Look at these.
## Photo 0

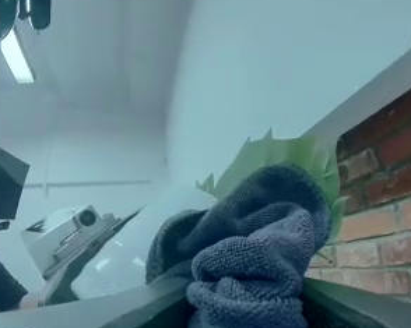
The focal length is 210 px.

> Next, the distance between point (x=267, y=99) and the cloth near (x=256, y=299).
0.44m
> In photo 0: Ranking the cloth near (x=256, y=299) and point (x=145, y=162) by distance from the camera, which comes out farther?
Point (x=145, y=162)
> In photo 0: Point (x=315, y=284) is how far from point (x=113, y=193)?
2.62m
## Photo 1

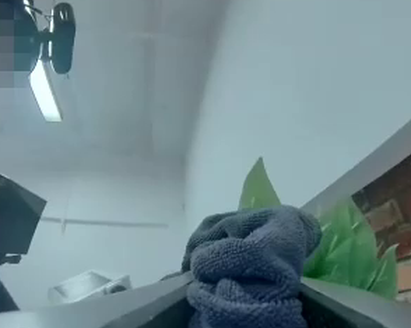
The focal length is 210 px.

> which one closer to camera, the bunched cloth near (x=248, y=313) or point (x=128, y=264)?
The bunched cloth near (x=248, y=313)
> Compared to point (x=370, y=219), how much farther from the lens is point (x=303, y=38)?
0.06m
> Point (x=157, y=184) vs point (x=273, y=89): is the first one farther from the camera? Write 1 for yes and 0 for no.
1
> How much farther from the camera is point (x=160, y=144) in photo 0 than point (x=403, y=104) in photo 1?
2.56m
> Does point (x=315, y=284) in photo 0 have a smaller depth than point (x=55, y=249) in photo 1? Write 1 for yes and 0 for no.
1
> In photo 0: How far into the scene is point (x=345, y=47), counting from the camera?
0.23m
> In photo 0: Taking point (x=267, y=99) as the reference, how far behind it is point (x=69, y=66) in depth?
1.71m
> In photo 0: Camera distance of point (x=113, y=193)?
2.43m
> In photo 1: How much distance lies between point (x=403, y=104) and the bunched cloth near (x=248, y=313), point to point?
0.27m
